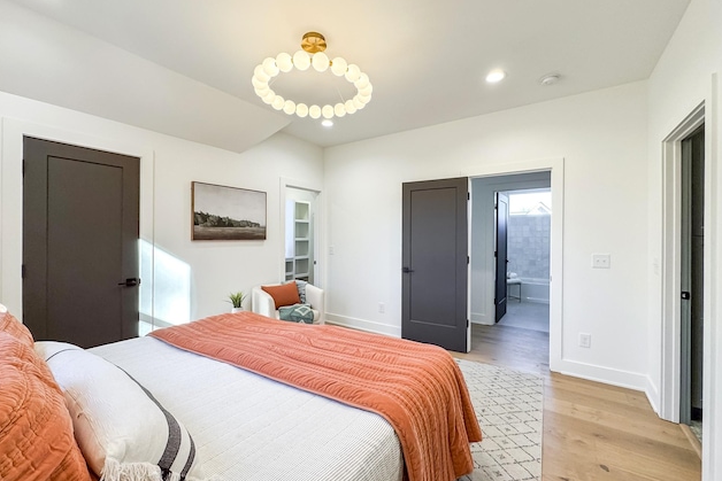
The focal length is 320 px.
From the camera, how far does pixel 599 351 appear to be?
2.95 metres

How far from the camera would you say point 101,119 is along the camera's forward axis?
2653mm

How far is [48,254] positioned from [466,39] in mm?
3470

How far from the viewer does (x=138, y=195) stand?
9.54 feet

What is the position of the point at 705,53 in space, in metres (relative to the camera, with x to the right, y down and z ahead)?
(1.79, -0.97, 1.65)

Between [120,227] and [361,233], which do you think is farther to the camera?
[361,233]

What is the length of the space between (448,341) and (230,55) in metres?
3.54

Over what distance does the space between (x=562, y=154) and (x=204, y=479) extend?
3612 mm

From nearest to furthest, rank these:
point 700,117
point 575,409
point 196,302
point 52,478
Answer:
point 52,478, point 700,117, point 575,409, point 196,302

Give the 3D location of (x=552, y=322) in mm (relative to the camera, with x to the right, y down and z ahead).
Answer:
(1908, 814, 3168)

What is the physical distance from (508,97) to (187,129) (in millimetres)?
3160

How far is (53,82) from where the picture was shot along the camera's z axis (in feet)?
7.42

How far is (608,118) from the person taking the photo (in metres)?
2.88

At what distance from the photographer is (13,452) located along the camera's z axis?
563mm

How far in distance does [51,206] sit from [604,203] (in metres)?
4.64

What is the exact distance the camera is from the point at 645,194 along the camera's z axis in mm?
2734

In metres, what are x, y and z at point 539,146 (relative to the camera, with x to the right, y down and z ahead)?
(1.82, -0.96, 3.23)

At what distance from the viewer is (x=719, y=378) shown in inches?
57.6

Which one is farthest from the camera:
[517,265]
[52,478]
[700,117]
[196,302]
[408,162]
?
[517,265]

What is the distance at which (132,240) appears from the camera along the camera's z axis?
2.88 m

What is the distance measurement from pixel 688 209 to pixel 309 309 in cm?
340

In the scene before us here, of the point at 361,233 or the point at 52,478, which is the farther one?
the point at 361,233

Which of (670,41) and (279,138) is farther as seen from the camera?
(279,138)
